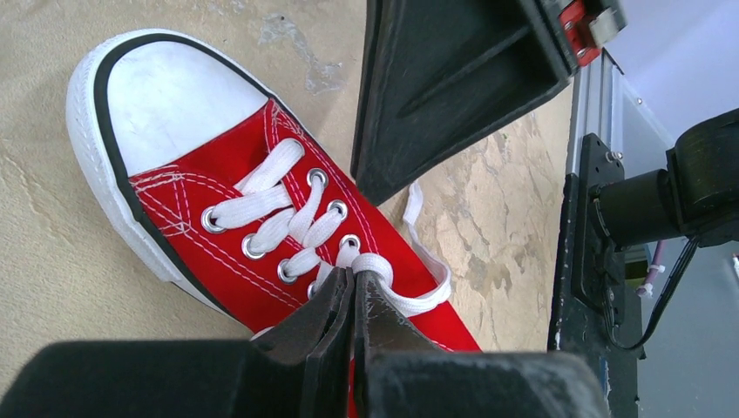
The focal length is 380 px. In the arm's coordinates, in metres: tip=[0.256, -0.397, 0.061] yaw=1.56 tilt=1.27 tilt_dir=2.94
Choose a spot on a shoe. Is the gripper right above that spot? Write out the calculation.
Shoe: at (232, 204)
Where the gripper would land: (305, 293)
Gap right in the picture ≈ -0.049 m
Gap up in the picture ≈ 0.019 m
Picture right, in the arm's axes = (cos(yaw), sin(yaw)) = (cos(1.56), sin(1.56)) = (0.011, 1.000)
Picture up, in the arm's axes = (-sin(yaw), cos(yaw)) = (-1.000, 0.011)
Move = gap right * picture right + gap up * picture up = -0.049 * (0.011, 1.000) + 0.019 * (-1.000, 0.011) = (-0.020, -0.049) m
Goal = tip + move = (0.256, -0.397) + (-0.020, -0.049) = (0.236, -0.446) m
Length of the move = sqrt((-0.020)^2 + (-0.049)^2) = 0.053 m
Lined up (within 0.02 m)? 0.053 >= 0.02, so no
